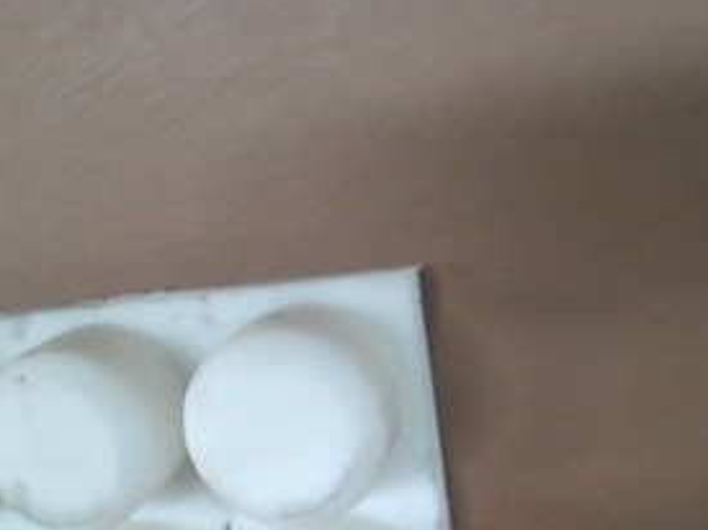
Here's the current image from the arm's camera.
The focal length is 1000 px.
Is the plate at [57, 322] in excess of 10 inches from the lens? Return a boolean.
False
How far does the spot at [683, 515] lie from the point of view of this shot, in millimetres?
140 millimetres.
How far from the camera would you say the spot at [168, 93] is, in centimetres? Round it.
14 centimetres.
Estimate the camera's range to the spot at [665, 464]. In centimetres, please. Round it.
14 centimetres.
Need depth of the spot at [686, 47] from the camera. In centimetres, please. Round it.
13 centimetres.
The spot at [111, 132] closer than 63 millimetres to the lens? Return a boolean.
False
